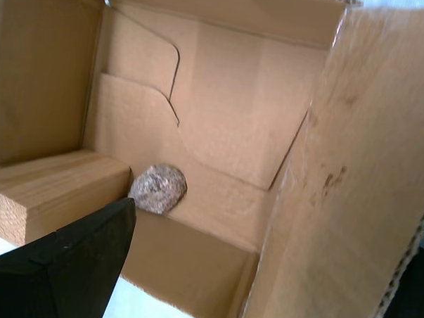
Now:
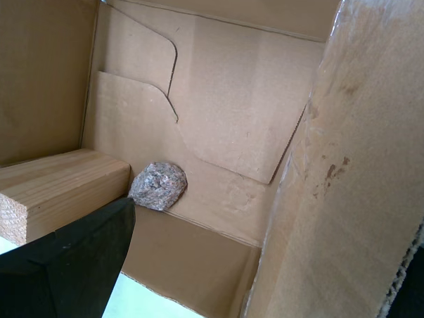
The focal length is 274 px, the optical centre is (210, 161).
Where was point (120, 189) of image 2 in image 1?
[120, 191]
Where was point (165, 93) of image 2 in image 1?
[167, 96]
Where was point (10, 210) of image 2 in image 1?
[10, 211]
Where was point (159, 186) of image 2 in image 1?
[158, 190]
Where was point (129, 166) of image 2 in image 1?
[129, 168]
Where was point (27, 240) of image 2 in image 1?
[26, 241]
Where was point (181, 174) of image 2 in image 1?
[180, 177]
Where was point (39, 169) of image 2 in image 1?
[40, 170]
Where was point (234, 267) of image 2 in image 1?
[232, 272]
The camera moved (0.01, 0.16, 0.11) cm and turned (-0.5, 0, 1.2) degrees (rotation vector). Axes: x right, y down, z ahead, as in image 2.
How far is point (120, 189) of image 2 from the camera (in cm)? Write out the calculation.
In image 1: (120, 191)
Lens distortion: small
Corrected for the turn = (120, 191) rotated by (0.5, 0, -1.2) degrees = (121, 190)
Disparity in x = 121 - 120 = 1 px, too small to triangulate
Depth ~ 29.1 cm
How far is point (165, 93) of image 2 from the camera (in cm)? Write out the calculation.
In image 1: (167, 96)
Lens distortion: small
Corrected for the turn = (167, 96) rotated by (0.5, 0, -1.2) degrees = (166, 94)
Disparity in x = 166 - 165 = 1 px, too small to triangulate
Depth ~ 26.8 cm
